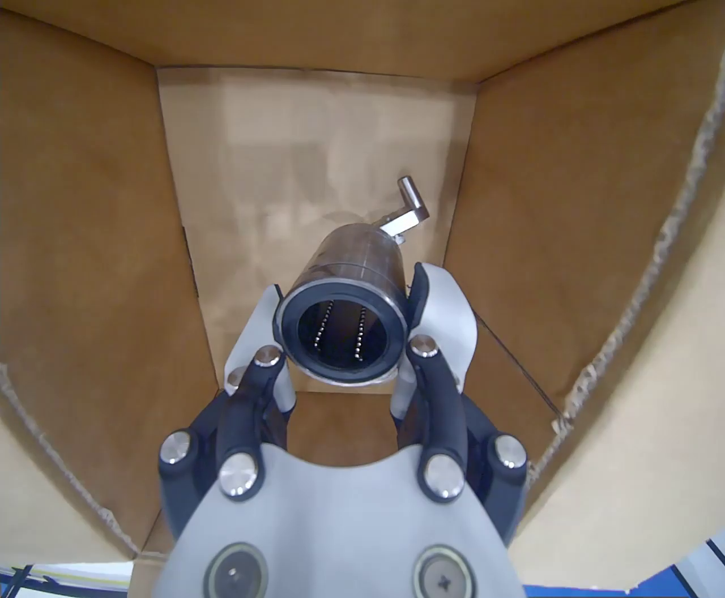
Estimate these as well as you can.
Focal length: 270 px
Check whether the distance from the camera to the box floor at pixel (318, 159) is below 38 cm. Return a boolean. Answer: true
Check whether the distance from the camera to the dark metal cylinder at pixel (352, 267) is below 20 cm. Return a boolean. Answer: true
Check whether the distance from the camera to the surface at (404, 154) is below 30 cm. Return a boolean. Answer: true
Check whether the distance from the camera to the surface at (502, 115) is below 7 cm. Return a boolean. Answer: false
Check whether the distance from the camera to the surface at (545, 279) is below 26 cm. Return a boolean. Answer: true
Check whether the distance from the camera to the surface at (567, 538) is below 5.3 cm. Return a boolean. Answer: false
